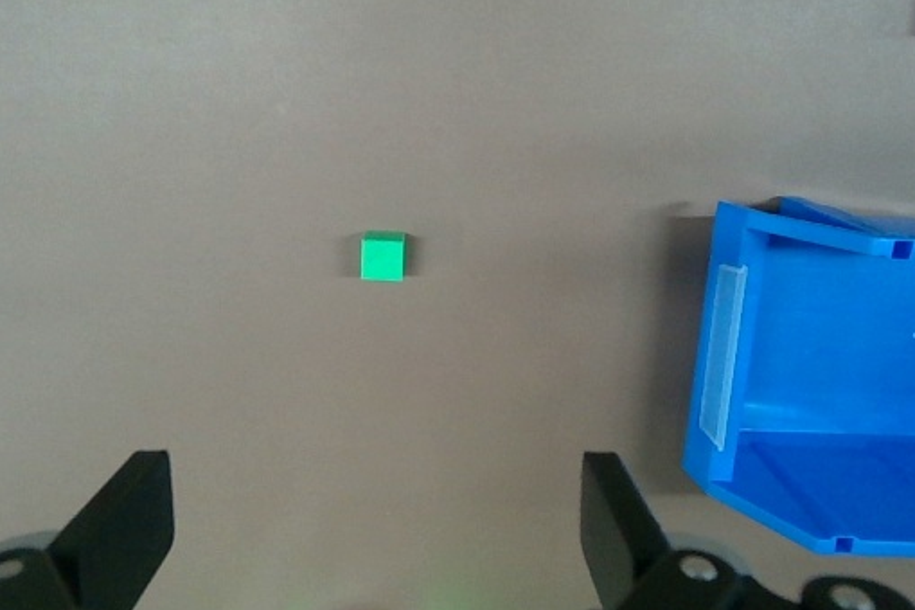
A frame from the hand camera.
Q: wrist view, fingers at the green cube near (383, 249), up or down? Reply in plain English.
A: Judging by the wrist camera, the tool tip reaches alignment with the green cube near (383, 249) by moving up.
Q: What advance is still needed to bring the fingertips level with the green cube near (383, 249) in mm? Reply in plain English.
A: For the fingertips to be even with the green cube near (383, 249), the arm must advance 414 mm.
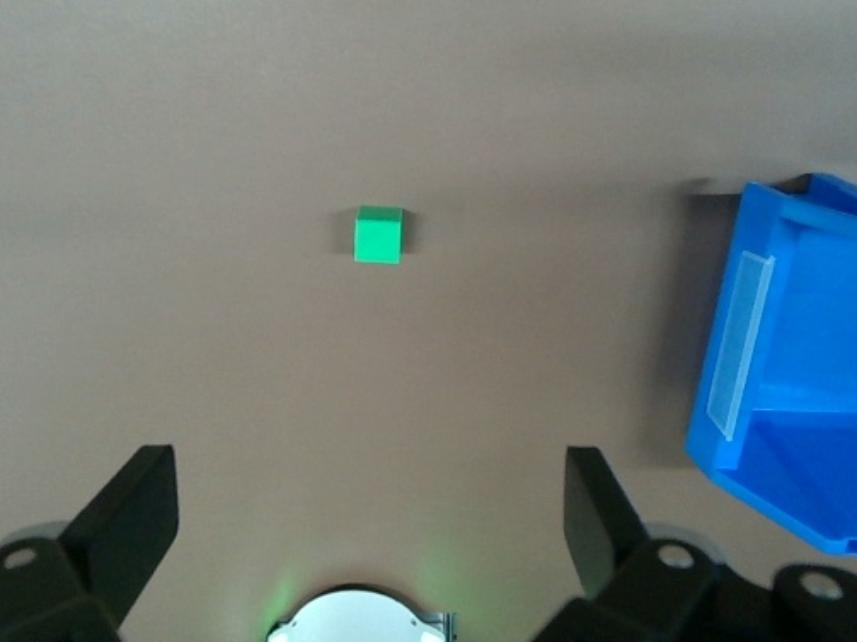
Q: wrist view, fingers at the green cube near (377, 223), up or down? Reply in plain English.
A: Judging by the wrist camera, the tool tip reaches alignment with the green cube near (377, 223) by moving up.
Q: What advance is still needed to bring the fingertips level with the green cube near (377, 223) in mm? Reply in plain English.
A: For the fingertips to be even with the green cube near (377, 223), the arm must advance 341 mm.
